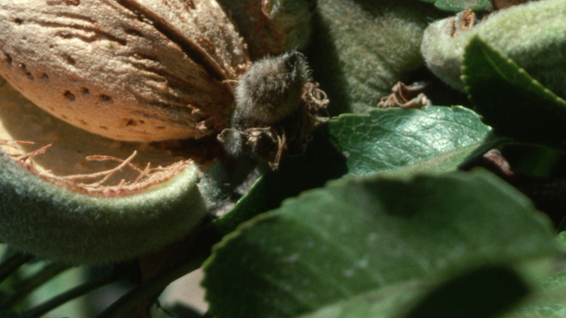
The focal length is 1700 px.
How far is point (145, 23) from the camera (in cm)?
16.5
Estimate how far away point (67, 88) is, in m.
0.164
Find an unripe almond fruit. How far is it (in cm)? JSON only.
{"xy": [100, 35], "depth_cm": 16.5}
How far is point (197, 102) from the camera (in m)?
0.167
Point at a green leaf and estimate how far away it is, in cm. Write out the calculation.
Location: (365, 244)
Edge pixels: (206, 285), (531, 207)
Span in the image = sqrt((531 - 206)^2 + (285 - 207)^2) = 334 px
Physical span: about 2.6 cm
Distance from the camera = focal length * physical span / span in the image = 1700 * 2.6 / 334 = 13.2 cm
